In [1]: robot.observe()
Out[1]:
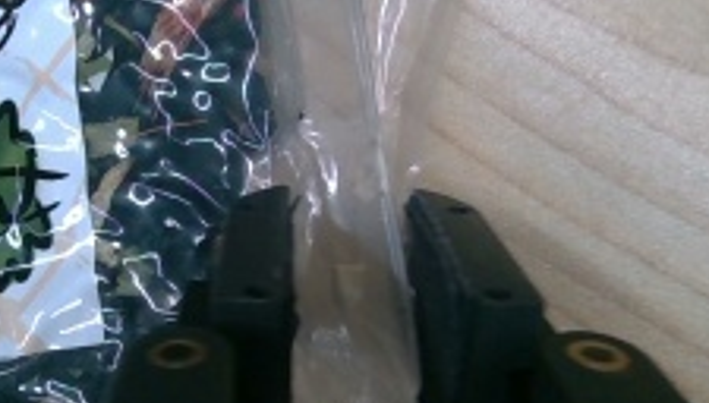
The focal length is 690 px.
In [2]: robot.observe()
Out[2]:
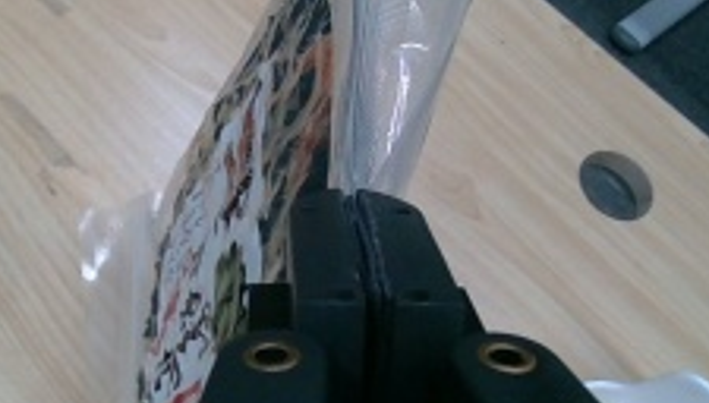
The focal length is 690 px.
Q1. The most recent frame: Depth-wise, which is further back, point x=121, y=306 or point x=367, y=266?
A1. Point x=121, y=306.

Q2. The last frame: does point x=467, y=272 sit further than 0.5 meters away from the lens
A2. No.

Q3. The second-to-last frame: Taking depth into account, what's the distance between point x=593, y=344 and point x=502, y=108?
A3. 0.052 meters.

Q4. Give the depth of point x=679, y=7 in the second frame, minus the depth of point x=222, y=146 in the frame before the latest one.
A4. 1.337 meters.

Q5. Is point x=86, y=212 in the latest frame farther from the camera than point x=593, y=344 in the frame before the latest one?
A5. Yes.

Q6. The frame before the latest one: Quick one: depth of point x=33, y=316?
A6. 0.104 meters.

